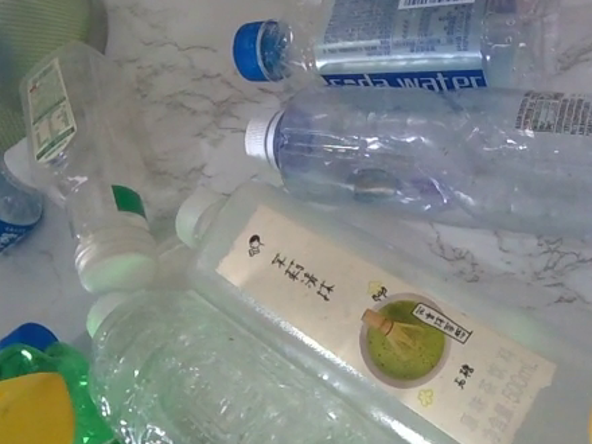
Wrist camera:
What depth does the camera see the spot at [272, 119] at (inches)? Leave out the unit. 10
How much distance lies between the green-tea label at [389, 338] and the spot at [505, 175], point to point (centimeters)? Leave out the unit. 7
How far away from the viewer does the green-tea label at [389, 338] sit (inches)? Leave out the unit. 7
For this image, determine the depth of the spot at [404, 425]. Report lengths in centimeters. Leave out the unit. 16
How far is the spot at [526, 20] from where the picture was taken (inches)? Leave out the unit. 8
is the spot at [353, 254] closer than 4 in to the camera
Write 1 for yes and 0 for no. 0
